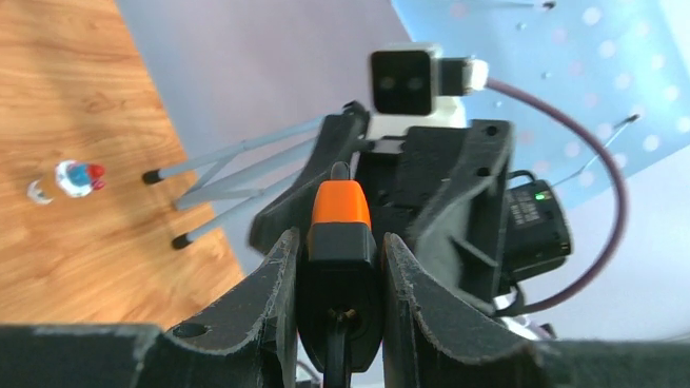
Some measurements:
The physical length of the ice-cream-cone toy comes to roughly 8.4 centimeters.
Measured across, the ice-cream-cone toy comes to 3.7 centimeters.
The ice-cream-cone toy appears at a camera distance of 45.6 centimeters.
